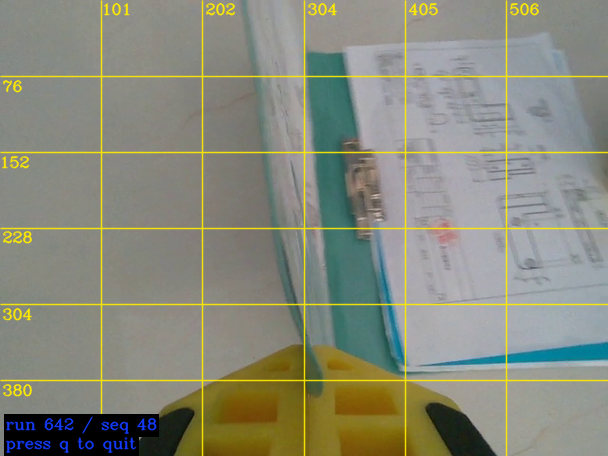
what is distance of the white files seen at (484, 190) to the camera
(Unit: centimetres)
about 32.0 centimeters

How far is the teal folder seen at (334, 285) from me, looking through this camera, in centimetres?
about 28.9 centimeters

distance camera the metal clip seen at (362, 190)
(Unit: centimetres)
about 31.9 centimeters

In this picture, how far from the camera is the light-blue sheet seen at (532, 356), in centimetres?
about 27.1 centimeters

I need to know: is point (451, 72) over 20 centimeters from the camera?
yep

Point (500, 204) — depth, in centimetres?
about 31.5 centimeters

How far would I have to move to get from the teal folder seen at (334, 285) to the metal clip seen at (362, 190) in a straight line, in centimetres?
about 8.6 centimeters

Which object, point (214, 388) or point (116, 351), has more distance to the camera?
point (116, 351)

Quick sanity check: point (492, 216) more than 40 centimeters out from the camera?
nope

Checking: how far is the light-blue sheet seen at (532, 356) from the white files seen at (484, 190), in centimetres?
about 13.6 centimeters

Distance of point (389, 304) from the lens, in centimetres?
about 28.5 centimeters

